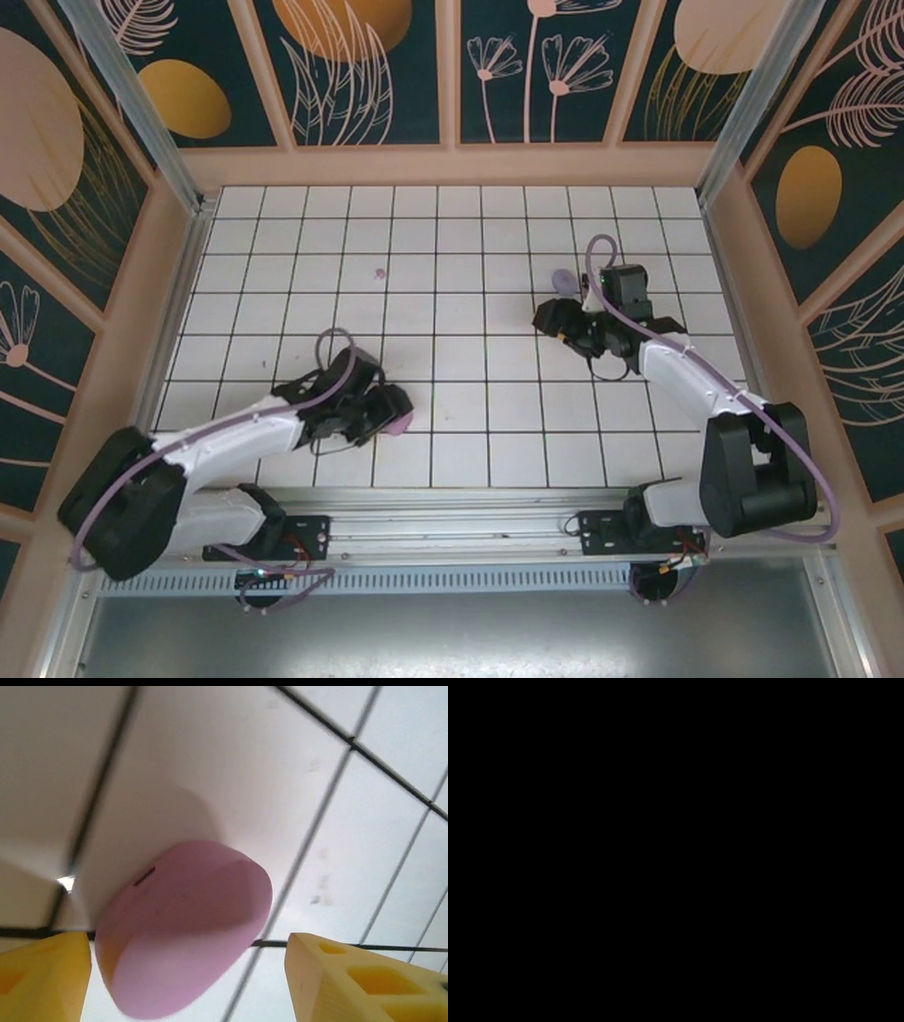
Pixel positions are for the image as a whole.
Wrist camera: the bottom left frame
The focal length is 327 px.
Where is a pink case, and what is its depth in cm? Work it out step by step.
Pixel: (184, 935)
Edge pixels: (110, 993), (247, 857)
Size in the image = √((247 - 110)² + (993 - 857)²) = 193 px
Physical size ≈ 5.3 cm
Depth = focal length · physical size / size in the image = 327 · 5.3 / 193 = 9.0 cm
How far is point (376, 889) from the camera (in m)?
0.198
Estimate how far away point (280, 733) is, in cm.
11.8
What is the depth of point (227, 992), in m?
0.154
